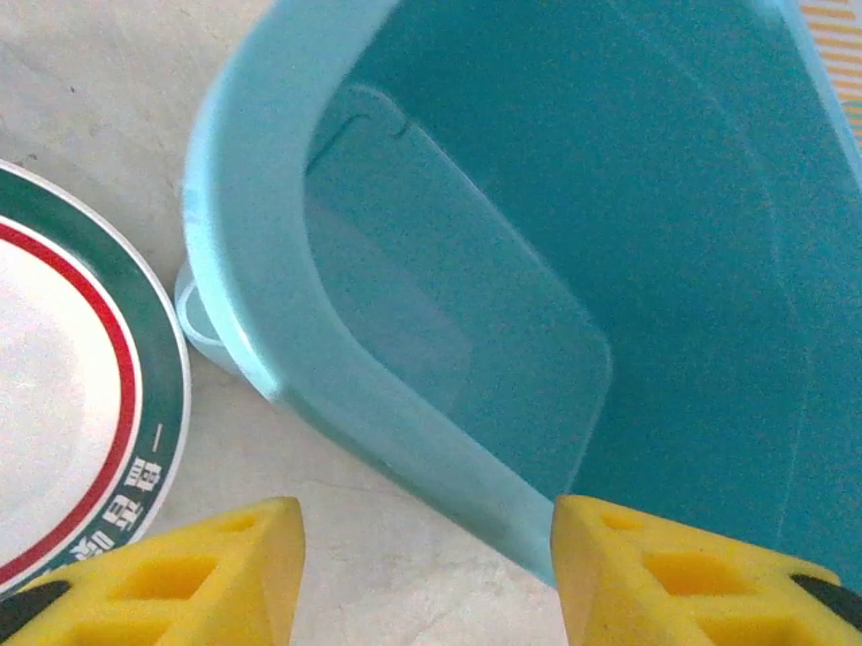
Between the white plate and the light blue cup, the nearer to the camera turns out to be the white plate.
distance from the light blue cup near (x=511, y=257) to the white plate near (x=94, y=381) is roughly 0.22 m
